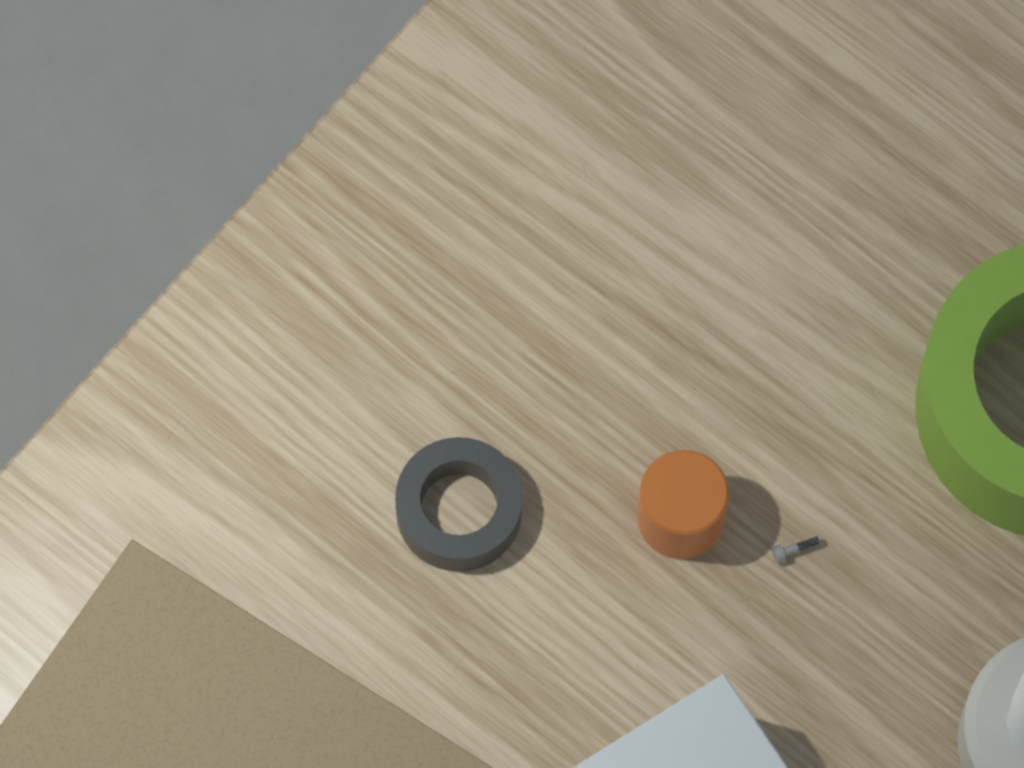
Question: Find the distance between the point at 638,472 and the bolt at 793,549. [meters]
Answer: ~0.07 m.

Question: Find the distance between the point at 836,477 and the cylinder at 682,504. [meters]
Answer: ~0.08 m.

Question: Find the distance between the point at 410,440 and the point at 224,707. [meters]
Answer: ~0.15 m.

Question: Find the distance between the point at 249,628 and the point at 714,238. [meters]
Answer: ~0.26 m.

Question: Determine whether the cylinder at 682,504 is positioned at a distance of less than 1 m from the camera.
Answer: No.

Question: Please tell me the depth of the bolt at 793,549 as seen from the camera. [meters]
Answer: ~1.87 m.

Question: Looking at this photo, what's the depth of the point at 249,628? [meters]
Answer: ~1.83 m.

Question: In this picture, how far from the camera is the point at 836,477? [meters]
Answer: ~1.88 m.

